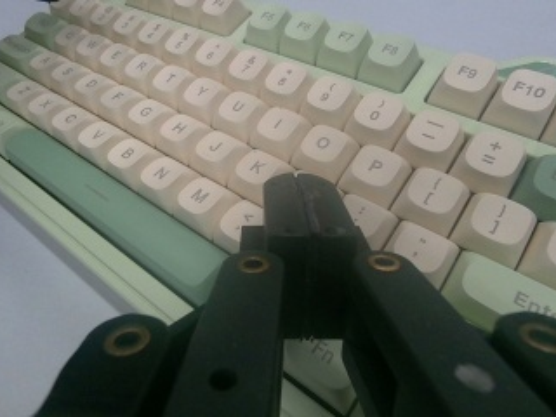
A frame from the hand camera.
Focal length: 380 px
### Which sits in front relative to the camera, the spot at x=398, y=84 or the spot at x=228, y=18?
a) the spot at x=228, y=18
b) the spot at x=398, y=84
b) the spot at x=398, y=84

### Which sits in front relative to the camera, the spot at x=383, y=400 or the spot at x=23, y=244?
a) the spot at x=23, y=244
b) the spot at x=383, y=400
b) the spot at x=383, y=400

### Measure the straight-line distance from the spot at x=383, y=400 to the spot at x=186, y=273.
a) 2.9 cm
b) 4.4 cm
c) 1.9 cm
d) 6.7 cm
d) 6.7 cm

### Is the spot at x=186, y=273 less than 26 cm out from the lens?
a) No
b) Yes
b) Yes

